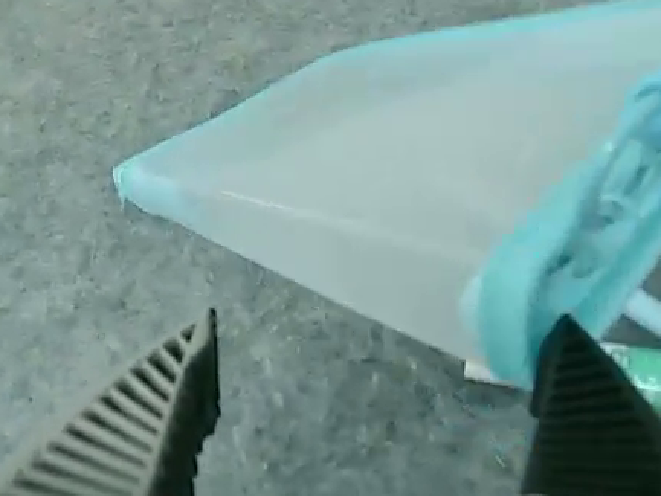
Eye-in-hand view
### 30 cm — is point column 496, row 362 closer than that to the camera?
Yes.

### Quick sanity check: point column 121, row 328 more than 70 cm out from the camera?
No.

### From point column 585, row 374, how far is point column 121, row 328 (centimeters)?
21.0

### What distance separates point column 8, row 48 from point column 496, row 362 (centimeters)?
34.9

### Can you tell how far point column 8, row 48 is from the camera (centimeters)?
37.3

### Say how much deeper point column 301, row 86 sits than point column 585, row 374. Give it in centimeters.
21.8

